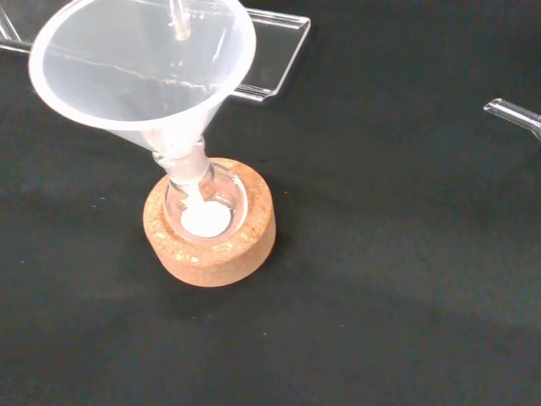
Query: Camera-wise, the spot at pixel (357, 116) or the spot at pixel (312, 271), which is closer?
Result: the spot at pixel (312, 271)
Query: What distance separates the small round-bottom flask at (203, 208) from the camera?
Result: 0.298 m
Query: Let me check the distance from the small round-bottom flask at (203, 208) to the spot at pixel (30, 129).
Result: 0.192 m
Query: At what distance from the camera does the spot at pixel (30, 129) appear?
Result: 0.405 m
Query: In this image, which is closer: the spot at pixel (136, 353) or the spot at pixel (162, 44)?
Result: the spot at pixel (162, 44)
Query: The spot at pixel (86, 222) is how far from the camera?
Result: 0.351 m
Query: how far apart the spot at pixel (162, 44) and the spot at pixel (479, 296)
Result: 0.222 m
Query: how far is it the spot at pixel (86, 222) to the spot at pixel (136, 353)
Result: 0.104 m
